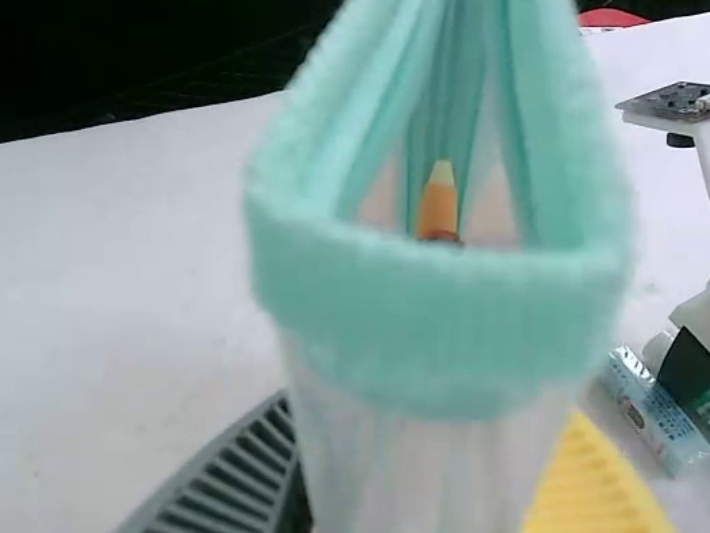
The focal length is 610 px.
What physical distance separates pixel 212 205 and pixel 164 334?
0.10m

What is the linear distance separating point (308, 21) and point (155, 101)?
0.17 metres

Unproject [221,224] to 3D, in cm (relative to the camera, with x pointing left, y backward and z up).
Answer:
(7.5, -35.2, 2.4)

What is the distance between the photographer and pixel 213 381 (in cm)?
27.7

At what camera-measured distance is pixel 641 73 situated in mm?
466

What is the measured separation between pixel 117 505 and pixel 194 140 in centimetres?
24.2

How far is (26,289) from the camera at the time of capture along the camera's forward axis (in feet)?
1.06

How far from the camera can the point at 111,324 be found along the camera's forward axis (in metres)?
0.30

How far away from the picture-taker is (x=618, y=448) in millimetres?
247

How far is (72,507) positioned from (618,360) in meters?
0.23

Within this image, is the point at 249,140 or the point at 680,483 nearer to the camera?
the point at 680,483

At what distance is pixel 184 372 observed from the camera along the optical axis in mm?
281

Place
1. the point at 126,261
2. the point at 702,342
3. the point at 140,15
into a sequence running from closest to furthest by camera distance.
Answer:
1. the point at 702,342
2. the point at 126,261
3. the point at 140,15

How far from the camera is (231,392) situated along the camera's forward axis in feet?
0.89

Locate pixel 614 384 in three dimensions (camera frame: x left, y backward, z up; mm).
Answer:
(-111, -256, -50)

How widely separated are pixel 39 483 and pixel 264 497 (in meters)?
0.20

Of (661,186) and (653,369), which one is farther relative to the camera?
(661,186)

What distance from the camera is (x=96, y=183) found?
37.9cm

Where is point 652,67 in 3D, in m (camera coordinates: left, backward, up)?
(-0.232, -0.473, 0.155)

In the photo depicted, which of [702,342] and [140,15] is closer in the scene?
[702,342]

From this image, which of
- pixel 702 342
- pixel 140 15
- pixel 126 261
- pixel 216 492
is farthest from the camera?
pixel 140 15

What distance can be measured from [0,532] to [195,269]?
144mm

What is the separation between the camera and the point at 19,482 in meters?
0.25
